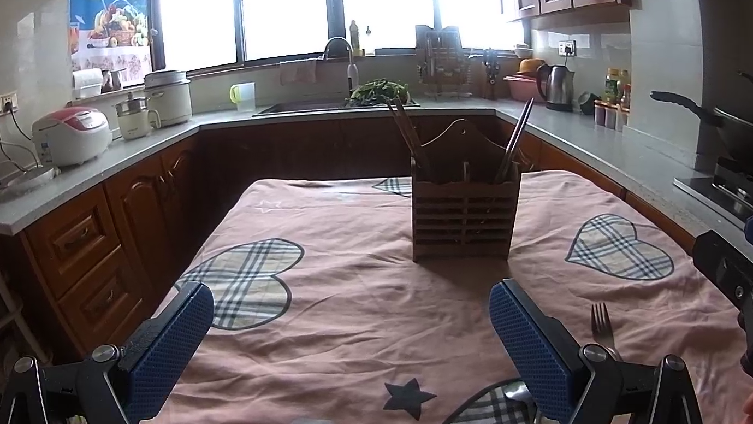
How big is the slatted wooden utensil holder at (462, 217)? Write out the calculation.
True size ≈ 18.9 cm
Edges: (465, 120), (466, 256)
Size in the image = √((466 − 465)² + (256 − 120)²) = 136 px
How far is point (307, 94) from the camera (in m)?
1.97
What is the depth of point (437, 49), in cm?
169.2
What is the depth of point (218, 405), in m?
0.24
